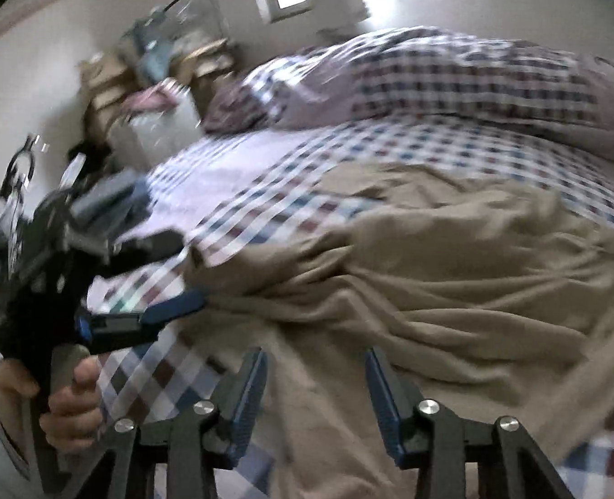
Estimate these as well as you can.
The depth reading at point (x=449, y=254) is 20.0 cm.
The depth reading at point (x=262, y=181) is 50.3 cm.
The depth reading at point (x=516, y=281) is 18.8 cm.
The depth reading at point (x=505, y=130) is 49.2 cm.
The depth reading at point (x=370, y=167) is 45.0 cm.
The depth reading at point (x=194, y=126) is 127.2 cm.
